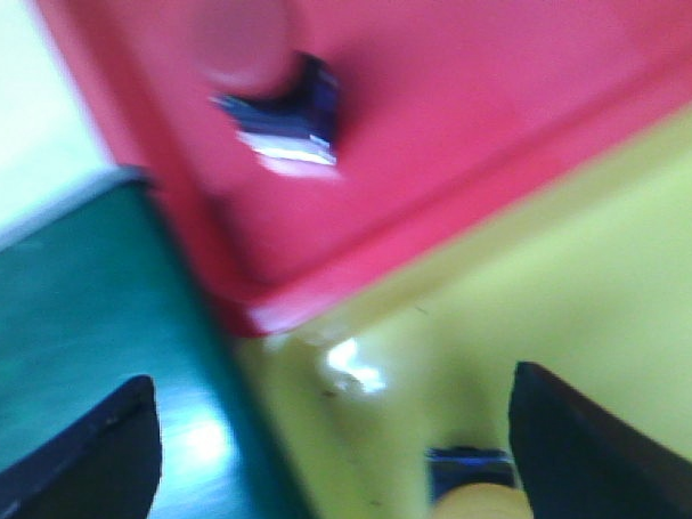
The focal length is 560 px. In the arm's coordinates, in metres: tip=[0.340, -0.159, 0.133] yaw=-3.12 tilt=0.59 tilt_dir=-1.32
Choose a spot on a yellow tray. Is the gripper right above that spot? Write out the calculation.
Yellow tray: at (577, 282)
Spot straight below the gripper: (384, 399)
Offset right in the picture ≈ 0.078 m
Offset up in the picture ≈ 0.045 m
Picture right, in the arm's axes = (cos(yaw), sin(yaw)) = (cos(-3.12), sin(-3.12)) = (-1.000, -0.022)
Picture up, in the arm's axes = (-sin(yaw), cos(yaw)) = (0.022, -1.000)
Move = offset right × picture right + offset up × picture up = 0.078 × (-1.000, -0.022) + 0.045 × (0.022, -1.000) = (-0.077, -0.047) m
New position = tip + move = (0.340, -0.159) + (-0.077, -0.047) = (0.263, -0.206) m
Distance to move = √((-0.077)² + (-0.047)²) = 0.090 m
Lined up (within 0.02 m)? 0.090 ≥ 0.02, so no
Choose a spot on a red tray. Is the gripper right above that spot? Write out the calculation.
Red tray: at (475, 102)
Spot straight below the gripper: (384, 399)
Offset right in the picture ≈ 0.044 m
Offset up in the picture ≈ 0.125 m
Picture right, in the arm's axes = (cos(yaw), sin(yaw)) = (cos(-3.12), sin(-3.12)) = (-1.000, -0.022)
Picture up, in the arm's axes = (-sin(yaw), cos(yaw)) = (0.022, -1.000)
Move = offset right × picture right + offset up × picture up = 0.044 × (-1.000, -0.022) + 0.125 × (0.022, -1.000) = (-0.041, -0.126) m
New position = tip + move = (0.340, -0.159) + (-0.041, -0.126) = (0.299, -0.285) m
Distance to move = √((-0.041)² + (-0.126)²) = 0.133 m
Lined up (within 0.02 m)? 0.133 ≥ 0.02, so no
